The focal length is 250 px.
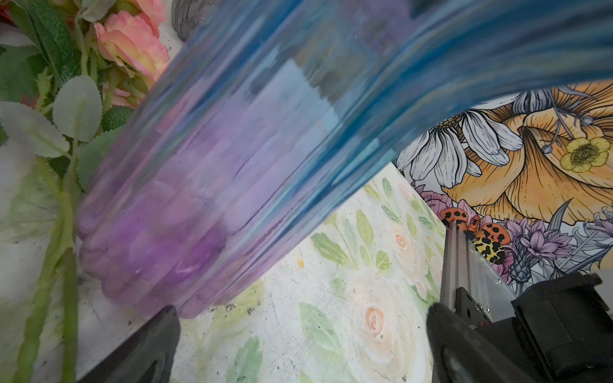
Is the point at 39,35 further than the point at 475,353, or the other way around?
the point at 39,35

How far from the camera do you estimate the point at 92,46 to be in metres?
0.168

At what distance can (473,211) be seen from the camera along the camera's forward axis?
557 millimetres

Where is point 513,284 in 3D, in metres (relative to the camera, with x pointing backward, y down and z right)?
(-0.562, 0.188, 0.449)

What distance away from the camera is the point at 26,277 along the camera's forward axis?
0.124 m

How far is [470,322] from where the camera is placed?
36.0cm

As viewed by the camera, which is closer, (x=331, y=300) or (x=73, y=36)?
(x=73, y=36)

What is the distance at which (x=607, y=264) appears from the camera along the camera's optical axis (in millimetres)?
473

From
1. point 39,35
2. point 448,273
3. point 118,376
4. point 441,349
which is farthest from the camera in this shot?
point 448,273

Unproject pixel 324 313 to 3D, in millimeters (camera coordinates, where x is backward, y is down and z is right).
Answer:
(-227, 100, 15)

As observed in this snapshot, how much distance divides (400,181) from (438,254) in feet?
0.480

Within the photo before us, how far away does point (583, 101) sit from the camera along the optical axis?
1.379ft

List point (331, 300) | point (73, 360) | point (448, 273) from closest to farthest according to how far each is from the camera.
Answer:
point (73, 360) < point (331, 300) < point (448, 273)

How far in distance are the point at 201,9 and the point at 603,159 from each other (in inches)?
26.22

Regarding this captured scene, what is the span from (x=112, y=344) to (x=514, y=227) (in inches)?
25.96

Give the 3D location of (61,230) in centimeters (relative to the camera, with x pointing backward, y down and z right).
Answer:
(-14.1, 2.0, -13.6)

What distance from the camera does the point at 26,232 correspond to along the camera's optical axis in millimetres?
133

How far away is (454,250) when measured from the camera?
19.44 inches

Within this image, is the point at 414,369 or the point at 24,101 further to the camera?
the point at 414,369

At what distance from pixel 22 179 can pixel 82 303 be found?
77 mm

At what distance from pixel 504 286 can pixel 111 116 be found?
0.692 m

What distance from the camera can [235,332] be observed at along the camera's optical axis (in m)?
0.173

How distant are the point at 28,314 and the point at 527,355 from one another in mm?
386
